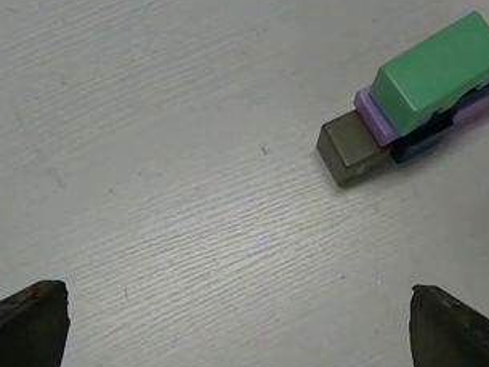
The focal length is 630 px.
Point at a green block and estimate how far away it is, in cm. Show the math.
Position in the image: (464, 56)
Opposite edges: (420, 42), (456, 100)
Apparent span = sqrt((456 - 420)^2 + (100 - 42)^2) = 68 px
Physical span: about 3.3 cm
Depth = focal length * physical span / apparent span = 630 * 3.3 / 68 = 30.6 cm
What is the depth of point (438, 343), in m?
0.13
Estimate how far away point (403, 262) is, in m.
0.35
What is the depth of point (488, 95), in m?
0.35
